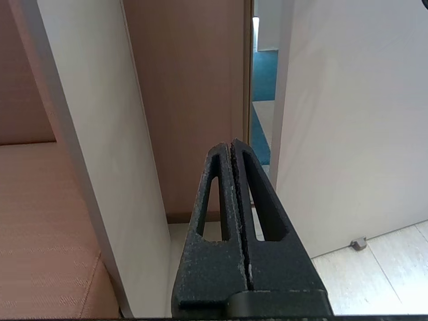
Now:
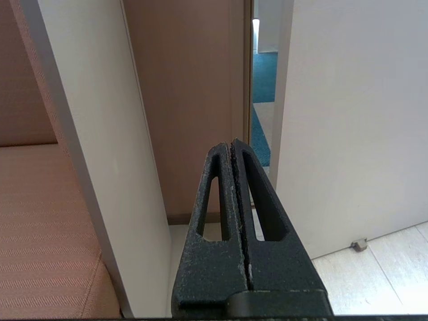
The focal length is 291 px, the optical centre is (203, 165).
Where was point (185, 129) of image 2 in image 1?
[184, 127]
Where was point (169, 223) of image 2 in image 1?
[169, 222]
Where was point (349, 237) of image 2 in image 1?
[349, 236]
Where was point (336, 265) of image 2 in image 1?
[335, 264]
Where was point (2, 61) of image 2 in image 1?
[1, 59]
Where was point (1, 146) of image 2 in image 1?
[0, 145]
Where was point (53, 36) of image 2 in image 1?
[51, 33]
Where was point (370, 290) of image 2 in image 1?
[369, 289]
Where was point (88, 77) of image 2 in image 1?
[87, 75]
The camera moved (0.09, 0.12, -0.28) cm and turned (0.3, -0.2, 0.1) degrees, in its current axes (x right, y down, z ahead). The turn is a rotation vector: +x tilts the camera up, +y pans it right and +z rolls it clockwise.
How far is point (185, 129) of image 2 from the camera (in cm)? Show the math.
In image 1: (184, 127)
Lens distortion: small
Corrected for the turn = (184, 127) rotated by (-0.3, 0.2, -0.1) degrees = (185, 129)
Parallax in x = 185 - 185 = 0 px, too small to triangulate
Depth by eye ≈ 88.4 cm
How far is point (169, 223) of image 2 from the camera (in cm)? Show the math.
In image 1: (169, 222)
Lens distortion: small
Corrected for the turn = (169, 222) rotated by (-0.3, 0.2, -0.1) degrees = (170, 224)
Parallax in x = 170 - 169 = 1 px, too small to triangulate
Depth by eye ≈ 111.3 cm
